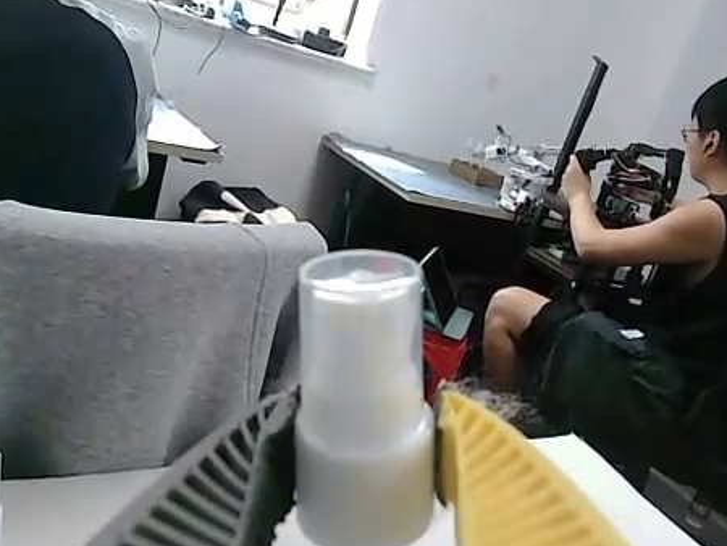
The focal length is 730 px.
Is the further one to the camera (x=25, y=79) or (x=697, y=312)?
(x=697, y=312)

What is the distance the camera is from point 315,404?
0.11m

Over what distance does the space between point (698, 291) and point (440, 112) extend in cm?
143.1

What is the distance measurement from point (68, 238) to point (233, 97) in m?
1.95

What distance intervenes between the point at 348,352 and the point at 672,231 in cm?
151.9

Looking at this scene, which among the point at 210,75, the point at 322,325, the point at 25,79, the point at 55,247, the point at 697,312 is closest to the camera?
the point at 322,325

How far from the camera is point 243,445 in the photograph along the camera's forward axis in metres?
0.11

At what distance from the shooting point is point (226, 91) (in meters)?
2.34

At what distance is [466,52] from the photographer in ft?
8.79

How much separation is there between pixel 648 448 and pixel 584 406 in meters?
0.15

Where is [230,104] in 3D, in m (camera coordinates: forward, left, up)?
(2.356, 0.430, 0.545)

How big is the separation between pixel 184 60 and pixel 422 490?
2304 millimetres

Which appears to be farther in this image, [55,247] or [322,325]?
[55,247]

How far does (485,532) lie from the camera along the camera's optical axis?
94mm

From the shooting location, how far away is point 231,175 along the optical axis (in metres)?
2.43

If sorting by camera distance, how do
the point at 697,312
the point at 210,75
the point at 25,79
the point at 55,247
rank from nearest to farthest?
the point at 55,247
the point at 25,79
the point at 697,312
the point at 210,75

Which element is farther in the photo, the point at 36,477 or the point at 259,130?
the point at 259,130

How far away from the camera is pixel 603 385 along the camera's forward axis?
1.54 m

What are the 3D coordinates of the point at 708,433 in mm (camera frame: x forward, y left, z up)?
(1493, -709, -330)

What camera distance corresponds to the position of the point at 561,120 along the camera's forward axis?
9.663 feet

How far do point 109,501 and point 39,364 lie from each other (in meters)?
0.12

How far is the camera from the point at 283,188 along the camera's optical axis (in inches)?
99.64

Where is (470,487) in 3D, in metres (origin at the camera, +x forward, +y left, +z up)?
(0.102, -0.015, -0.030)
